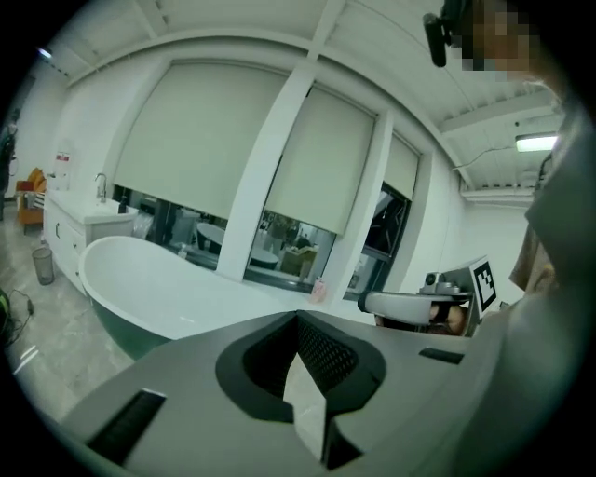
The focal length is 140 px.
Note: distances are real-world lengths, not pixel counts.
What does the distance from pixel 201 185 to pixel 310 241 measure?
1.162 meters

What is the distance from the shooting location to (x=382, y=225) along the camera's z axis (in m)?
1.563

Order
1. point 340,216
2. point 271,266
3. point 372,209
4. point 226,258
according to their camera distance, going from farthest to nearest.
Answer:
point 271,266
point 340,216
point 372,209
point 226,258

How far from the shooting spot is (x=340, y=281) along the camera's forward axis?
118.9 centimetres

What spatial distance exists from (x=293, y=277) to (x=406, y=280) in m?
1.340

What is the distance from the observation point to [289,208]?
1186 millimetres

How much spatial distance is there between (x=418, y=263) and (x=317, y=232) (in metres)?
1.321

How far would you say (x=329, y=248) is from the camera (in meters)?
1.541

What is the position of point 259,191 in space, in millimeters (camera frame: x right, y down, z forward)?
(-277, -341, 964)

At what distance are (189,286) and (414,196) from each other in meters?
2.564

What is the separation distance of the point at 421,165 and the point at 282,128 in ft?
6.082

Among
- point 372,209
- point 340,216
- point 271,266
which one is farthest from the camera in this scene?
point 271,266

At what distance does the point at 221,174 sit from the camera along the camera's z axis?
3.355ft

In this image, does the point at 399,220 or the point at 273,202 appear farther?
the point at 399,220

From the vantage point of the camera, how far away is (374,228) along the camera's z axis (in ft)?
5.076

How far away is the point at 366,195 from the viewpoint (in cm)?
117.0

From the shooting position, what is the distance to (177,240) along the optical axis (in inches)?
46.78

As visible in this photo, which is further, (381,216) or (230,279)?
(381,216)

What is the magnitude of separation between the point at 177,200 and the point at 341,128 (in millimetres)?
1674

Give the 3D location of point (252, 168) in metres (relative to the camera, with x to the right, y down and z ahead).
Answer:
(-0.324, -0.509, 0.926)

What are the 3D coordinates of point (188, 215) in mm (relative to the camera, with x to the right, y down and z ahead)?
(-1069, -227, 1168)

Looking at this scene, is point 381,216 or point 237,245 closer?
point 237,245

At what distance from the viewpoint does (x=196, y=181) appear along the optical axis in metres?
0.989
